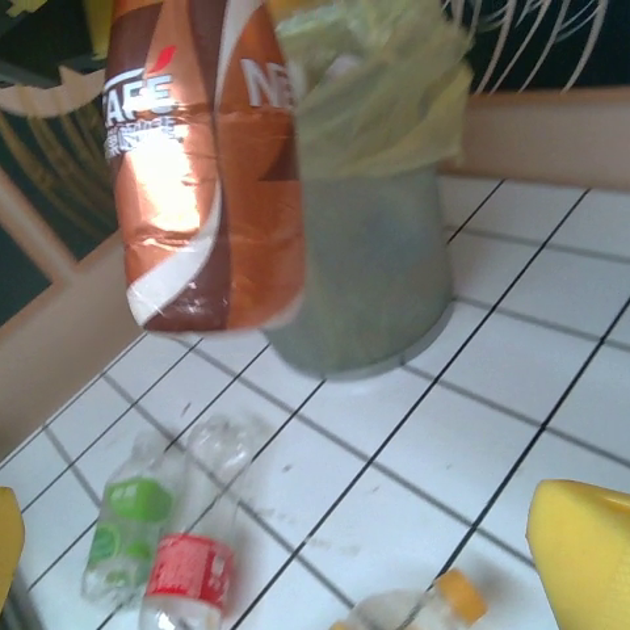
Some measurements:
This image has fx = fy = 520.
Operator: If this picture were rotated 90 degrees counterclockwise, which of the brown-label bottle @ 200,124 or the cap @ 460,591 would be further left?
Robot: the brown-label bottle
Operator: Suppose the cap @ 460,591 is pushed on its left side, camera view. Does it slide toward the brown-label bottle @ 200,124?
Robot: no
Operator: Would you agree or disagree that, from the camera's view, the cap @ 460,591 is not on the gripper's left?
Robot: agree
Operator: To find the brown-label bottle @ 200,124 in a copy of this photo flipped top-to-bottom, should you look on the right or left?
Robot: left
Operator: If the camera faces along -z, as in OpenGL, which would have the smaller z coordinate, the brown-label bottle @ 200,124 or the cap @ 460,591?
Robot: the cap
